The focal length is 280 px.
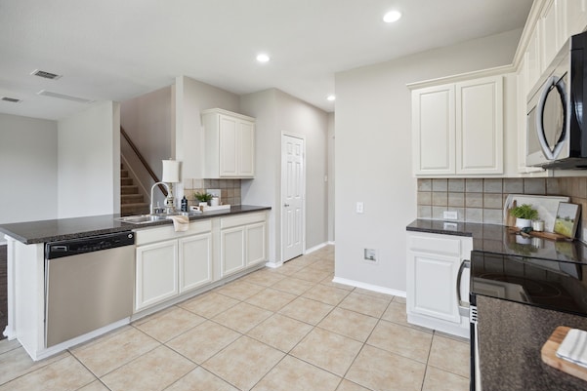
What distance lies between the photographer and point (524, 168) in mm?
2034

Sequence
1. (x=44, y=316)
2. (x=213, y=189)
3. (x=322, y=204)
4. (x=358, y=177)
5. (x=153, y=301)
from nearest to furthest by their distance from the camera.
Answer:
1. (x=44, y=316)
2. (x=153, y=301)
3. (x=358, y=177)
4. (x=213, y=189)
5. (x=322, y=204)

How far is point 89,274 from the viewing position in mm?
2293

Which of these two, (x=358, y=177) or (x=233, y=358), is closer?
(x=233, y=358)

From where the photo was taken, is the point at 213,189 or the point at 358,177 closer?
the point at 358,177

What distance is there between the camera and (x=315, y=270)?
4090 millimetres

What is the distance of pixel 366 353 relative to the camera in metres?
2.15

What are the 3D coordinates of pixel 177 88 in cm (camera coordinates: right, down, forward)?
(-155, -143, 373)

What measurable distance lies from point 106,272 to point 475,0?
12.1ft

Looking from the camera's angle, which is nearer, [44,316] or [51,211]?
[44,316]

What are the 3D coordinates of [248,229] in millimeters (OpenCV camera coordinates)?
(-625, 475, 3913)

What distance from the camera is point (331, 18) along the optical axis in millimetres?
2377

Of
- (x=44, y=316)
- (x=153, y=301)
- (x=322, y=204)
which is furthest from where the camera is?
(x=322, y=204)

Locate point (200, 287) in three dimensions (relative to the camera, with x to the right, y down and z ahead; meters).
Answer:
(-1.07, 1.06, 3.27)

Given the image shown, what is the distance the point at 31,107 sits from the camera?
208 inches

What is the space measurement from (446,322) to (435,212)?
3.44 ft

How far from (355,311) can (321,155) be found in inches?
130

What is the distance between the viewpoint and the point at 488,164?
2.32 m

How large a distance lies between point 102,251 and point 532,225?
353 cm

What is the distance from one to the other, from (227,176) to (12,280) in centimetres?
231

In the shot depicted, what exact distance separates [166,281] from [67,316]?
0.82 metres

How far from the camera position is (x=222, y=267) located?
353cm

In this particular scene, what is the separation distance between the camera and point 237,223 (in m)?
3.74
